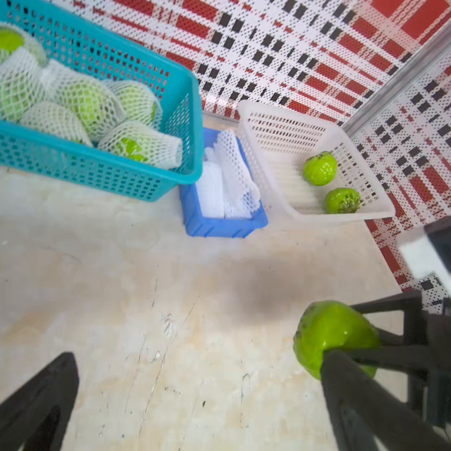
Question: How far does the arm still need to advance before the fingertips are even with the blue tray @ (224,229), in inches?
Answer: 11.6 inches.

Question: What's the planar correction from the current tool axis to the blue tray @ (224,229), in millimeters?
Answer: 41 millimeters right, then 104 millimeters down.

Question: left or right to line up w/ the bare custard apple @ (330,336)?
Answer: Right.

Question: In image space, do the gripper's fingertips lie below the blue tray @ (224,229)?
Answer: Yes.

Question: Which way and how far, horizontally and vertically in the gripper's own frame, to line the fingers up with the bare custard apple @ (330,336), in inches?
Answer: 4.7 inches right, then 4.2 inches down.

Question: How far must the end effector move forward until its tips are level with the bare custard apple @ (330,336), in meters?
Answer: 0.102 meters.

